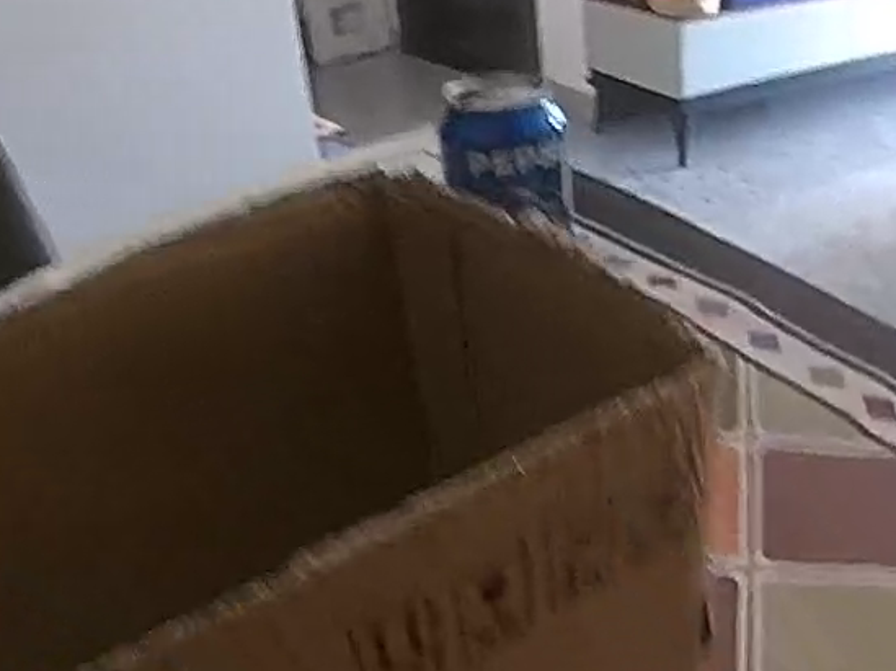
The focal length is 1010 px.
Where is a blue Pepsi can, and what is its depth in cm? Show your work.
Pixel: (508, 151)
Edges: (438, 153), (567, 147)
Apparent span = √((567 − 438)² + (153 − 147)²) = 129 px
True span ≈ 6.2 cm
Distance = focal length × true span ÷ apparent span = 1010 × 6.2 ÷ 129 = 48.5 cm
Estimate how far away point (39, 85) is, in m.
1.191
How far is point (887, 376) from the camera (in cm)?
43.5
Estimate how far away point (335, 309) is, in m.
0.305
